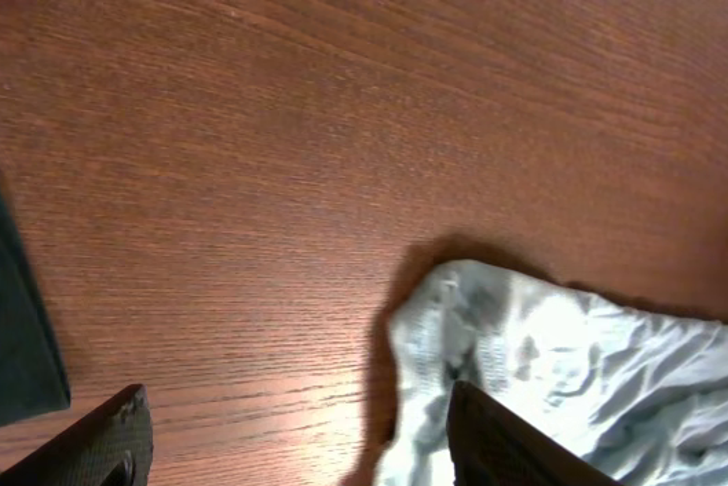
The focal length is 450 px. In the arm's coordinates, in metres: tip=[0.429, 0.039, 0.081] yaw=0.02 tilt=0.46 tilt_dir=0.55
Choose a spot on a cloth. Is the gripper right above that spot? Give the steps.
Cloth: at (618, 376)
Going straight down, the gripper lands at: (210, 284)
Gap right in the picture: about 0.265 m
Gap up in the picture: about -0.093 m
Picture right, in the arm's axes = (cos(yaw), sin(yaw)) = (cos(0.02), sin(0.02)) = (1.000, 0.020)
Picture up, in the arm's axes = (-sin(yaw), cos(yaw)) = (-0.020, 1.000)
Move = gap right * picture right + gap up * picture up = 0.265 * (1.000, 0.020) + (-0.093) * (-0.020, 1.000) = (0.267, -0.088) m
New position = tip + move = (0.429, 0.039) + (0.267, -0.088) = (0.696, -0.049) m
Distance to move = sqrt(0.267^2 + (-0.088)^2) = 0.281 m
Lined up (within 0.02 m)? 0.281 >= 0.02, so no
